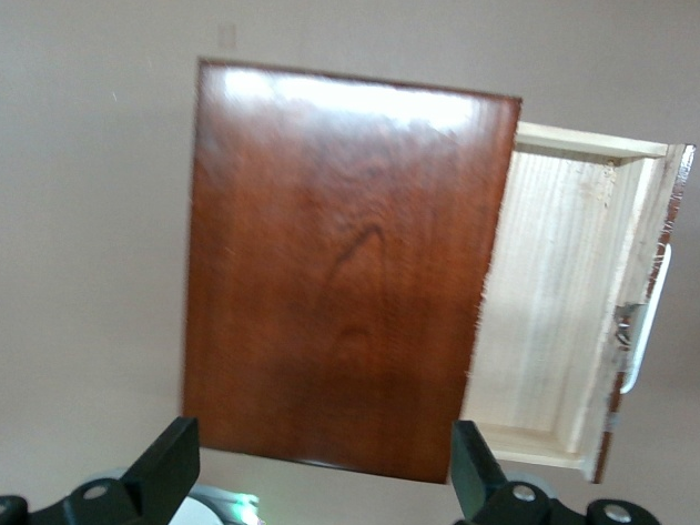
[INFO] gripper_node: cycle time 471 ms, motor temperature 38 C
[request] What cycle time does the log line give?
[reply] 471 ms
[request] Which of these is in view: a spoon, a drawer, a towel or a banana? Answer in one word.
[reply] Drawer
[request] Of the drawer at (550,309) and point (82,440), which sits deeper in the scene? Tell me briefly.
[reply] Point (82,440) sits farther back.
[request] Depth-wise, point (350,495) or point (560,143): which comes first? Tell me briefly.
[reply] That would be point (560,143).
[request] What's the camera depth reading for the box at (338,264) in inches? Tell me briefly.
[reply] It's 14 in away.
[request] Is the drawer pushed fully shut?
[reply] No, the drawer is pulled open.
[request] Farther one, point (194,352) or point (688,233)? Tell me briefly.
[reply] That would be point (688,233).
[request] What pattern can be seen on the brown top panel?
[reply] Dark wood grain
